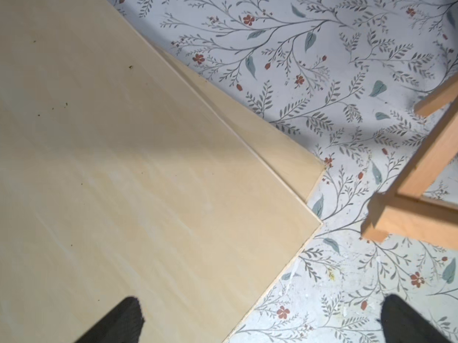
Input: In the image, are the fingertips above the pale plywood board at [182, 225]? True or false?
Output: False
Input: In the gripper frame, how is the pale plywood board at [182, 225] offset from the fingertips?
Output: Left 76mm, down 71mm and forward 133mm
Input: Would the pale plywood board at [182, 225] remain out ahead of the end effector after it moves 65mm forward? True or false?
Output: True
